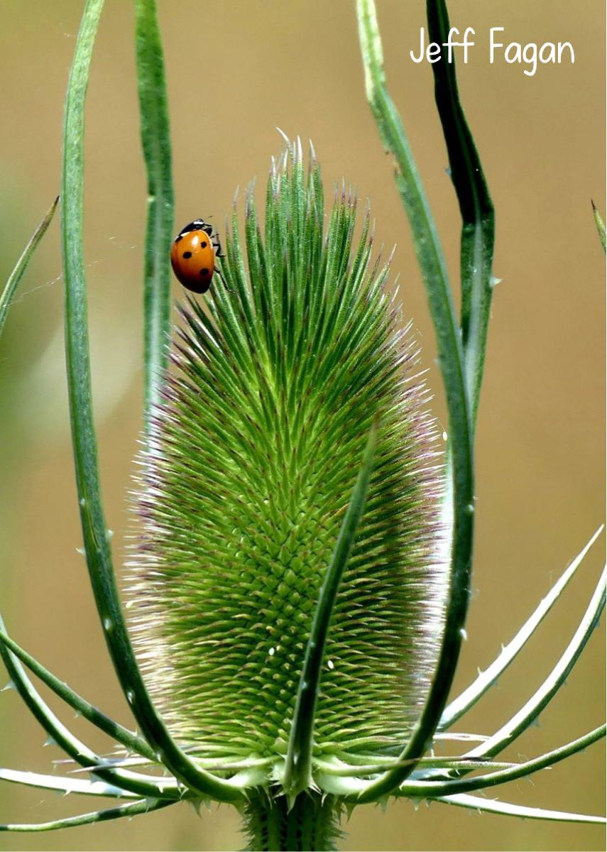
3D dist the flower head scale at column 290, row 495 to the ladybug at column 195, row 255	1.2 inches
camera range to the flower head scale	5.6 inches
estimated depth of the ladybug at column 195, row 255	6.1 inches
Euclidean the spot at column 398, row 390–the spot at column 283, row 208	0.8 inches
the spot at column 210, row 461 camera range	5.6 inches
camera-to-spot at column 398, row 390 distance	5.7 inches
